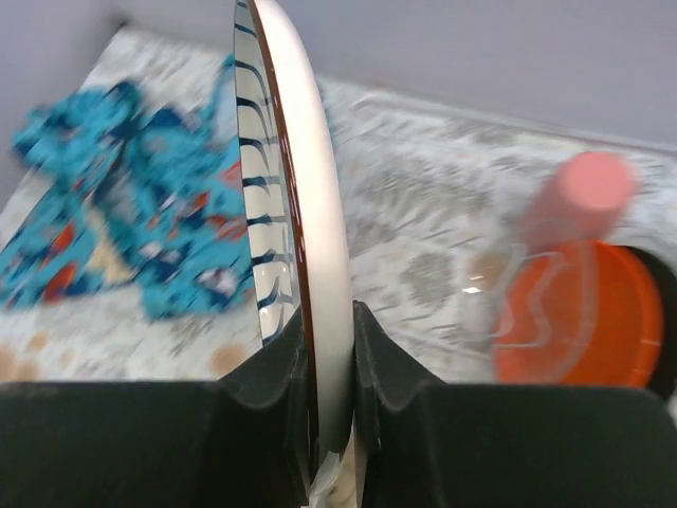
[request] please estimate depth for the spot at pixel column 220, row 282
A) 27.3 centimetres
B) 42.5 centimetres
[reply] B
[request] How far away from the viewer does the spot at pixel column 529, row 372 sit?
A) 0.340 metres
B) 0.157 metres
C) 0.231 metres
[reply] A
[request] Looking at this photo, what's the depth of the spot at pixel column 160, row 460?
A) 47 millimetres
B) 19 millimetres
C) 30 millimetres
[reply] C
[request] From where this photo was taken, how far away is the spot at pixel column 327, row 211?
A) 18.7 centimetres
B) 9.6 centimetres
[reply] B
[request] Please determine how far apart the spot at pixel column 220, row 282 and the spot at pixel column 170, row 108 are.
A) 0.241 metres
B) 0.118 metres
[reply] A
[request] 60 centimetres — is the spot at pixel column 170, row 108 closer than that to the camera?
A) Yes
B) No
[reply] A
